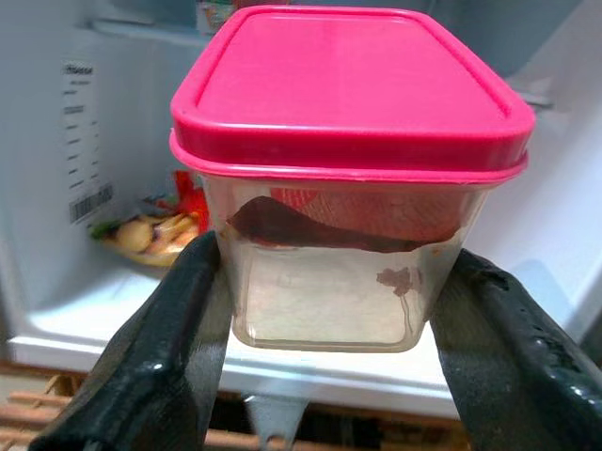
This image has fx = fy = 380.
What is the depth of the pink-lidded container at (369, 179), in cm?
6.4
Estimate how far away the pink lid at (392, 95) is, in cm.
6.8
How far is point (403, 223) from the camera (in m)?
0.072
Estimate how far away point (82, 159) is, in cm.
33.2
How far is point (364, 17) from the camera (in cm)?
11.4
